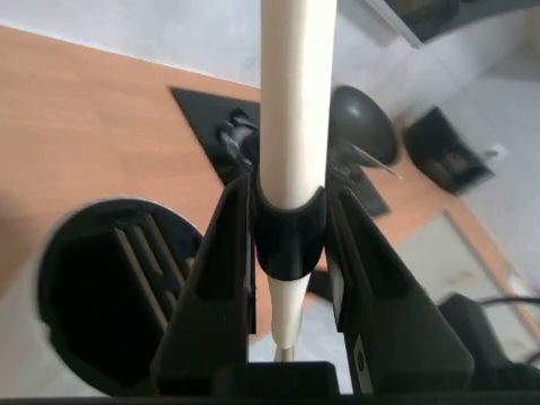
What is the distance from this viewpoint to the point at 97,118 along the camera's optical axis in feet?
1.825

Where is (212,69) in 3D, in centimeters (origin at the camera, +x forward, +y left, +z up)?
(87.6, 14.0, 32.2)

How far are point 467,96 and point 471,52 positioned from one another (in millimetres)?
333

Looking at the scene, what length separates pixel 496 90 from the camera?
1.658 m

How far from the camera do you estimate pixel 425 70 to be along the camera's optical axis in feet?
4.577

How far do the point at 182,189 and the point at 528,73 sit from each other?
168.5cm

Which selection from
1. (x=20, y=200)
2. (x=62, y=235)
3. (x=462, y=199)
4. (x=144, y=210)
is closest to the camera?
(x=62, y=235)

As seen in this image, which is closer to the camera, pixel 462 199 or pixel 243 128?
pixel 243 128

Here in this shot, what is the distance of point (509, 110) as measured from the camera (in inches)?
64.43

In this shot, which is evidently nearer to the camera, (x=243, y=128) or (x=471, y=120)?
(x=243, y=128)

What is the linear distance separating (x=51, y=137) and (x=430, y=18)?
0.883 meters

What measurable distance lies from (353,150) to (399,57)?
0.461m

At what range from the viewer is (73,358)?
0.169m

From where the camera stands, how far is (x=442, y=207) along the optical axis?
155.9 cm

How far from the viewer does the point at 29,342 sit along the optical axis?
17.6 cm

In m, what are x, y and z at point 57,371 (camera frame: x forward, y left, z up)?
(0.162, 0.098, -0.078)

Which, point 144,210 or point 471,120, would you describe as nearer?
point 144,210

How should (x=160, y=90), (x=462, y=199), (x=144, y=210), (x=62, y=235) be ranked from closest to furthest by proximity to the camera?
(x=62, y=235), (x=144, y=210), (x=160, y=90), (x=462, y=199)

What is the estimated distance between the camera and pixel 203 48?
0.806 metres

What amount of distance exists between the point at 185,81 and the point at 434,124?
121.7cm

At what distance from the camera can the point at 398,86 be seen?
142.2cm

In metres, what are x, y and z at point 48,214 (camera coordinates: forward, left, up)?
(0.415, 0.258, -0.014)

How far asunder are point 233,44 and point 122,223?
688 millimetres
